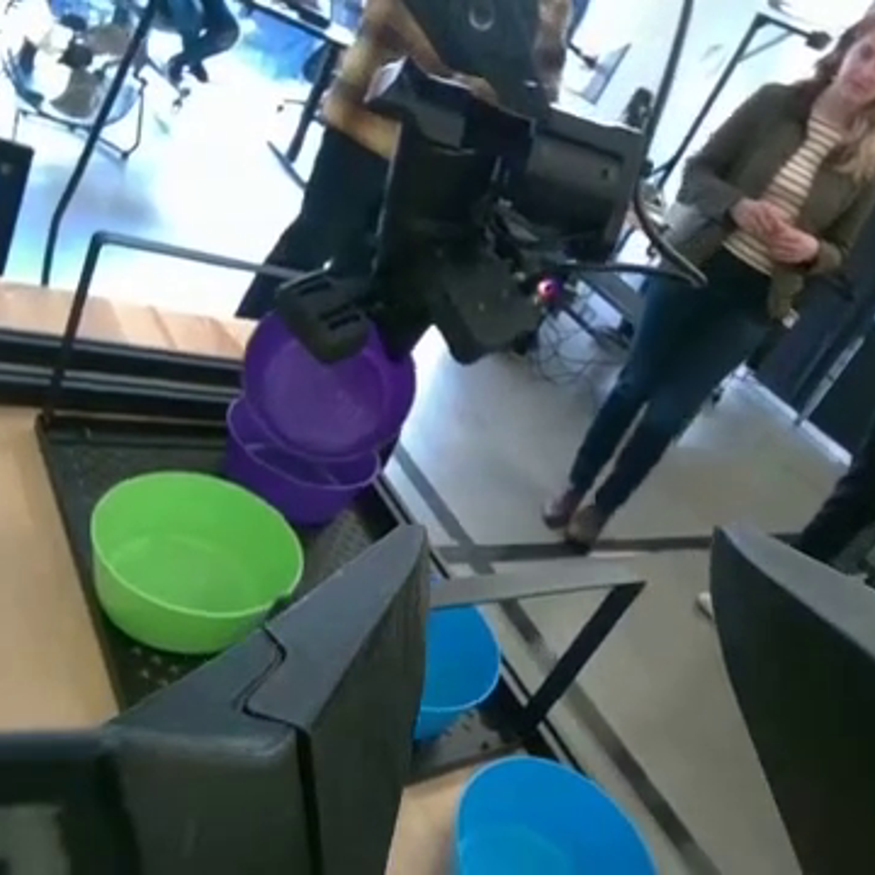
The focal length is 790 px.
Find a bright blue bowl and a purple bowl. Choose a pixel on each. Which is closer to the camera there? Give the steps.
Bright blue bowl: at (543, 825), depth ~ 44.6 cm
Purple bowl: at (309, 487), depth ~ 55.9 cm
Comparison: 44.6 < 55.9
Closer: bright blue bowl
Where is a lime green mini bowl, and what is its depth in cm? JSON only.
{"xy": [195, 548], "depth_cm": 49.7}
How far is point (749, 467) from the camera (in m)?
4.076
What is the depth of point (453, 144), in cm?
41.6
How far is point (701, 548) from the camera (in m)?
3.034
